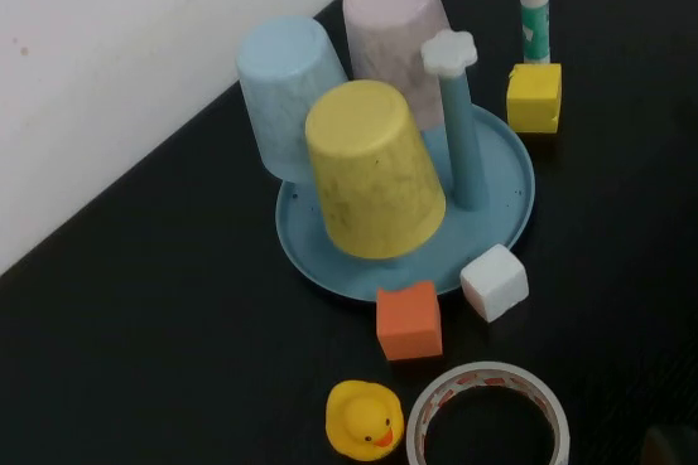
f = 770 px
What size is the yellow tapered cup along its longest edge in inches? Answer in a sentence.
It measures roughly 4.3 inches.
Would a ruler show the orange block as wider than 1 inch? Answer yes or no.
yes
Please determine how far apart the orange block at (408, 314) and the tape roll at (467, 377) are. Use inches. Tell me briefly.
Best guess: 2.2 inches.
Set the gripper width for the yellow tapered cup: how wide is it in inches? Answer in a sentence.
I'd say 2.8 inches.
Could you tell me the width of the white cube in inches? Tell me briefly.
1.7 inches or so.
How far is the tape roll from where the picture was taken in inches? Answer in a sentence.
The camera is 18.8 inches from the tape roll.
